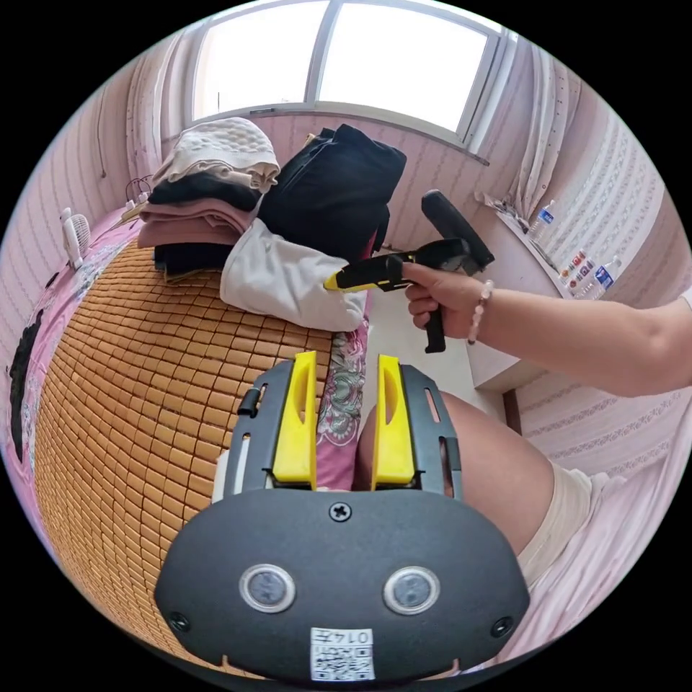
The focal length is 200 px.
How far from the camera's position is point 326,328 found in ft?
1.532

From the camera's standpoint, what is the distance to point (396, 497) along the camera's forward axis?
0.161ft
